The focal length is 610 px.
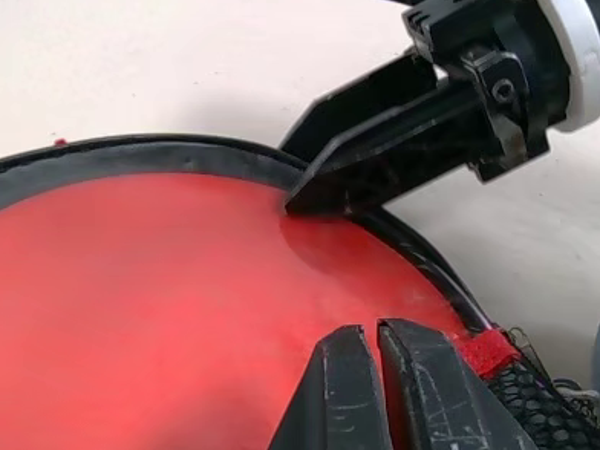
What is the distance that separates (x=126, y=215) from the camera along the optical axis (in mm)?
193

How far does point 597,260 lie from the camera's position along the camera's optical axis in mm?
242

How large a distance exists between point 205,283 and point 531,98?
111 mm

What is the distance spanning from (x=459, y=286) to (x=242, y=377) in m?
0.069

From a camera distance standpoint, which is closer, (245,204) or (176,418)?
(176,418)

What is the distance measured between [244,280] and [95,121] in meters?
0.137

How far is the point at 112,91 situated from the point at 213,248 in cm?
15.2

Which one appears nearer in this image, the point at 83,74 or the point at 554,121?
the point at 554,121

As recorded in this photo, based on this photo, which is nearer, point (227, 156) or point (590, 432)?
point (590, 432)

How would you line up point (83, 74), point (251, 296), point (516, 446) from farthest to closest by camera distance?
point (83, 74) > point (251, 296) > point (516, 446)

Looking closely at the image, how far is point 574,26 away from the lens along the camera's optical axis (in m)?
0.174

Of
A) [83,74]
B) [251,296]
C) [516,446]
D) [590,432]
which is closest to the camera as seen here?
[516,446]

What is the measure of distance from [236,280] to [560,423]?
0.095 m

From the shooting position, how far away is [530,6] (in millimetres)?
179

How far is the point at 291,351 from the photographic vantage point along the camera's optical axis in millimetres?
159

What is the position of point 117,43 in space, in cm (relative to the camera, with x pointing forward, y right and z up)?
(35.4, -10.4, 10.3)

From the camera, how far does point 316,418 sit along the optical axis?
2.70 inches

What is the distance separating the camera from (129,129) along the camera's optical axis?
0.894ft

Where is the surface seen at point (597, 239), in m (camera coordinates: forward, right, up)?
(0.255, 0.127, -0.006)

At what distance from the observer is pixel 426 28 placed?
0.187 meters

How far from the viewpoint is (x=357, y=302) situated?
17.3 cm

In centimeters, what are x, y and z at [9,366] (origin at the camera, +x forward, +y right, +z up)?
(13.8, -6.7, -3.3)

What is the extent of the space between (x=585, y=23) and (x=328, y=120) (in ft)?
0.302
